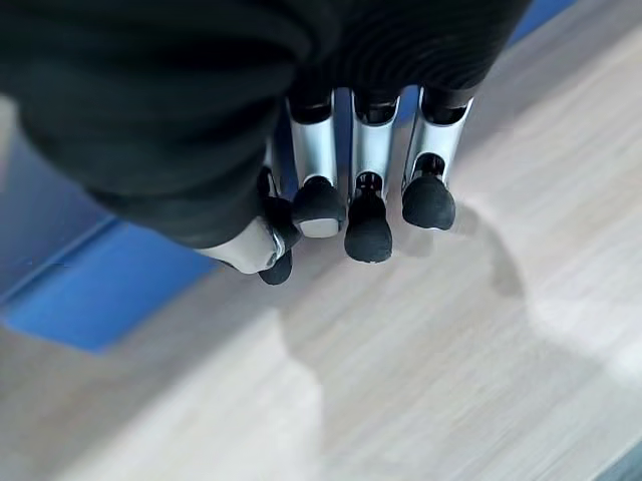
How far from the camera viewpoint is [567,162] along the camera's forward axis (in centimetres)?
14.8

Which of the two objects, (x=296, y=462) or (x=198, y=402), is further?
(x=198, y=402)

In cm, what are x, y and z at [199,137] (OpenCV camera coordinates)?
(-1.8, -2.0, 5.4)

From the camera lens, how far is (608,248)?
0.129 meters

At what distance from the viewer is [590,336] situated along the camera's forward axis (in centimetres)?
11.9

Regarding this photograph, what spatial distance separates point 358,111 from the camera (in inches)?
4.25

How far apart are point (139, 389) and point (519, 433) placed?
0.173 meters

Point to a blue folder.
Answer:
(95, 286)

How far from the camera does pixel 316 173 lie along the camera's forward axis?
0.376 feet

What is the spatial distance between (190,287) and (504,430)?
16.1 cm

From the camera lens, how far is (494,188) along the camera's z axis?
15.4 cm

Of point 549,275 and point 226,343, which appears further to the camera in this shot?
point 226,343

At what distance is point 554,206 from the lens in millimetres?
141

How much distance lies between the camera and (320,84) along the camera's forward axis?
85 mm

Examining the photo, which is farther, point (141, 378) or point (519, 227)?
point (141, 378)

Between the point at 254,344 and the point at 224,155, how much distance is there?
0.118 meters

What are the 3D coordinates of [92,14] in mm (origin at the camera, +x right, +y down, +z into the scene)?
(-25, -28, 37)

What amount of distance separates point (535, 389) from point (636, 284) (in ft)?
0.192
